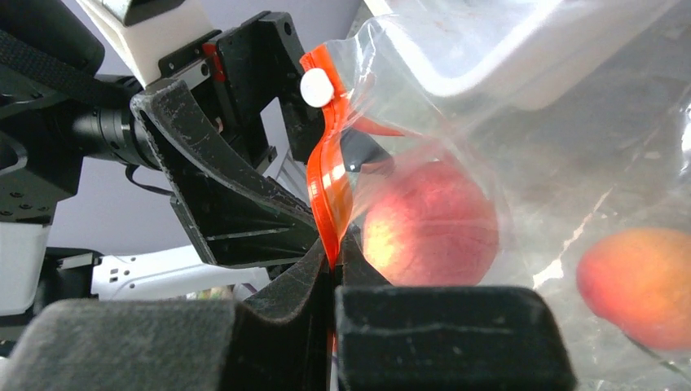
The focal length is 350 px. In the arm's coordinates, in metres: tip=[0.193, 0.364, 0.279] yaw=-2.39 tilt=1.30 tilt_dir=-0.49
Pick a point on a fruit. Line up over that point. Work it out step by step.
Fruit: at (653, 252)
Spot straight below the gripper: (574, 267)
Offset right in the image ≈ 0.058 m
Offset up in the image ≈ 0.008 m
Image right, in the arm's axes = (cos(yaw), sin(yaw)) = (cos(-2.39), sin(-2.39)) = (-0.731, -0.683)
Image up, in the arm's axes = (-sin(yaw), cos(yaw)) = (0.683, -0.731)
Move = offset right × image right + offset up × image up = 0.058 × (-0.731, -0.683) + 0.008 × (0.683, -0.731) = (-0.037, -0.045) m
New position = tip + move = (0.193, 0.364) + (-0.037, -0.045) = (0.156, 0.319) m
Distance to move = √((-0.037)² + (-0.045)²) = 0.058 m
Lined up before moving (within 0.02 m)? 0.058 ≥ 0.02, so no
